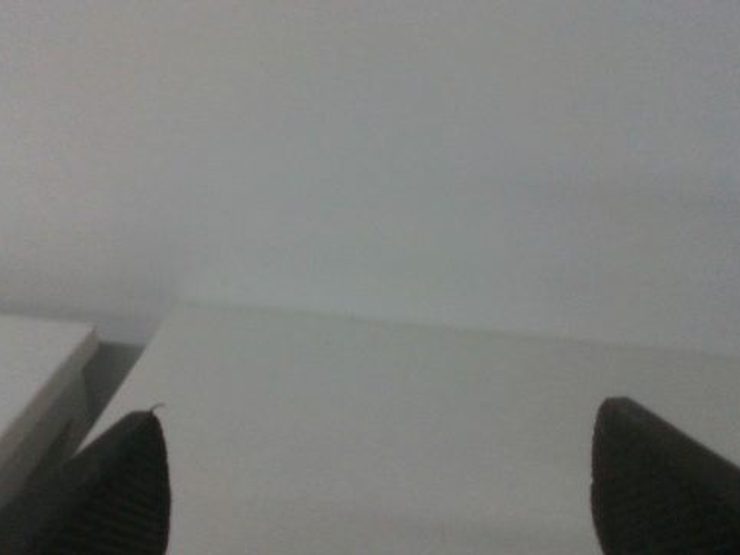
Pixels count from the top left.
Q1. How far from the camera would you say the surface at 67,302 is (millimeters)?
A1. 692 millimeters

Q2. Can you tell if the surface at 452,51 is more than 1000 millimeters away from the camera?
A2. No

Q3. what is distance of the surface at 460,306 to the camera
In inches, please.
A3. 26.2 inches

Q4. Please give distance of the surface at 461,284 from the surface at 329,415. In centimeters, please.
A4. 19.4 centimeters

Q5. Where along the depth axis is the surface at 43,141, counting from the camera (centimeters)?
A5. 61.7 centimeters

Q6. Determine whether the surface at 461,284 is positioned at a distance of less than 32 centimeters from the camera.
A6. No

